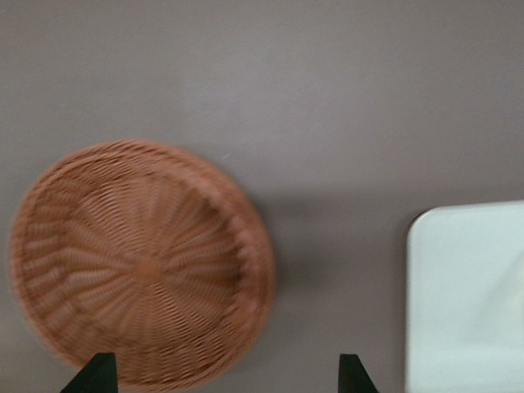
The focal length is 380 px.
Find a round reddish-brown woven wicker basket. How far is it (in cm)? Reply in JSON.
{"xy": [143, 257], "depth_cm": 45.4}
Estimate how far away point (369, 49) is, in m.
0.405
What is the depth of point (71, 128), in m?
0.430
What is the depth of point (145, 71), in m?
0.414
